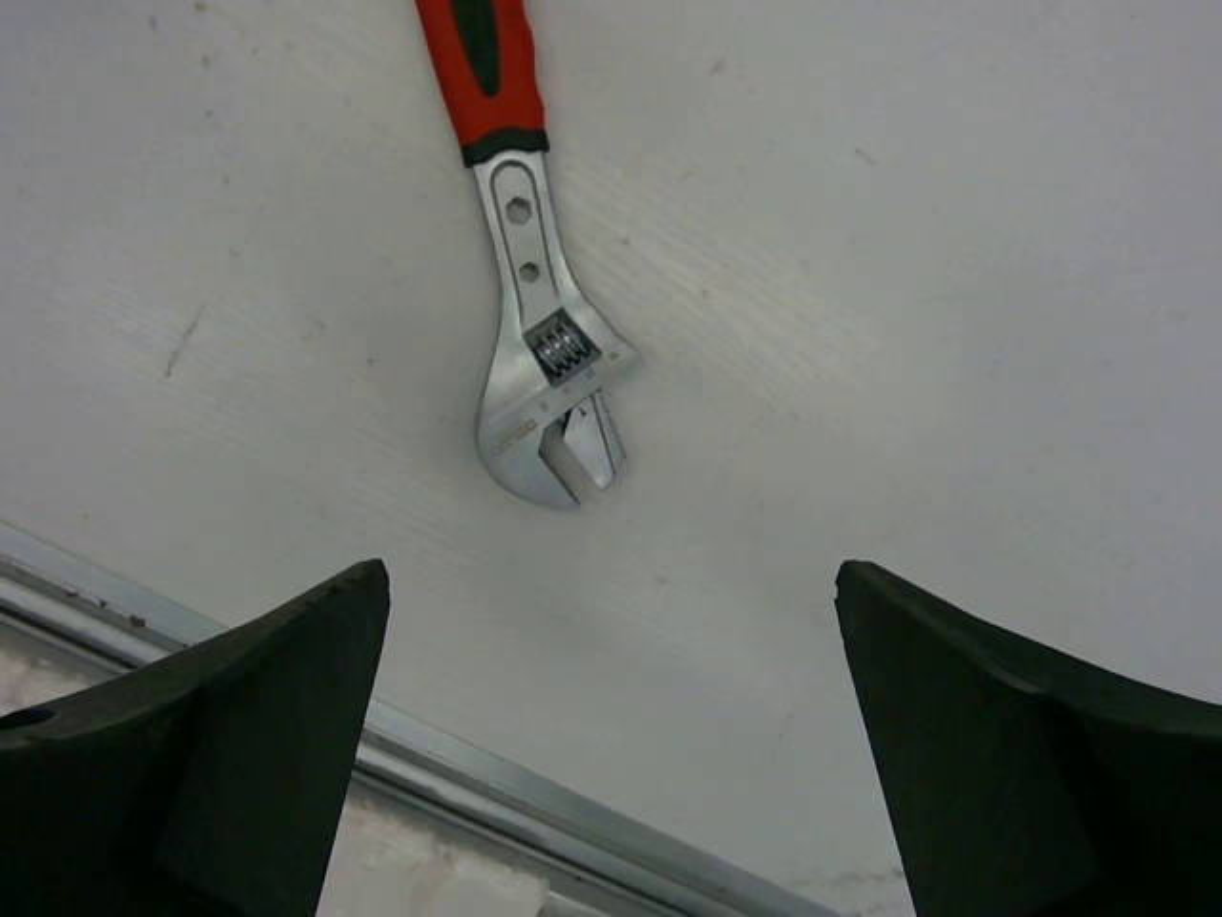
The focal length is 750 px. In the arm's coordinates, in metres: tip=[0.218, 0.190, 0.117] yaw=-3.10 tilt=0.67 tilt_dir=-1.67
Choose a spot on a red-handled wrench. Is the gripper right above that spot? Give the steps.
Red-handled wrench: at (558, 354)
Spot straight below the gripper: (574, 464)
Error right in the picture: about -0.005 m
Error up in the picture: about 0.040 m
Picture right, in the arm's axes = (cos(yaw), sin(yaw)) = (cos(-3.10), sin(-3.10)) = (-0.999, -0.042)
Picture up, in the arm's axes = (-sin(yaw), cos(yaw)) = (0.042, -0.999)
Move = error right * picture right + error up * picture up = -0.005 * (-0.999, -0.042) + 0.040 * (0.042, -0.999) = (0.007, -0.040) m
New position = tip + move = (0.218, 0.190) + (0.007, -0.040) = (0.225, 0.150) m
Distance to move = sqrt(0.007^2 + (-0.040)^2) = 0.041 m
Lined up (within 0.02 m)? 0.041 >= 0.02, so no
